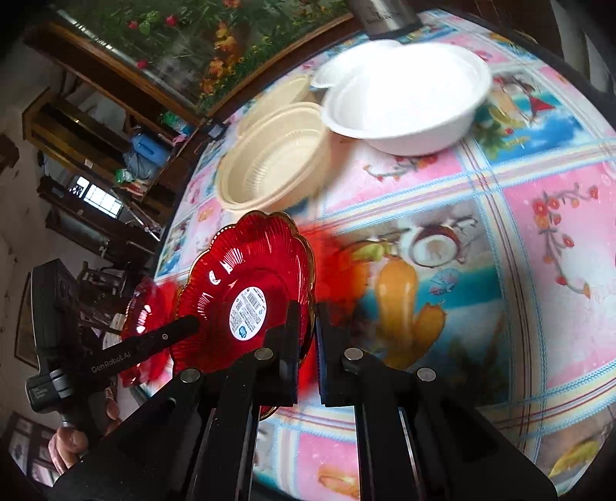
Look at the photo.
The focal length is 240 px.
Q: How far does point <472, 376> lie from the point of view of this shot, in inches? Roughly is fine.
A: roughly 3 in
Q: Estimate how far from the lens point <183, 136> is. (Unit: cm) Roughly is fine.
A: roughly 134 cm
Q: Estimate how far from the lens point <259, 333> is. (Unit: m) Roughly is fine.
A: roughly 0.16 m
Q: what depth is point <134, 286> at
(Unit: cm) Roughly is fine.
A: roughly 101 cm
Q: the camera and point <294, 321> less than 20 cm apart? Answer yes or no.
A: yes
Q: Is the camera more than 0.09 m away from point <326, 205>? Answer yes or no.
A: yes
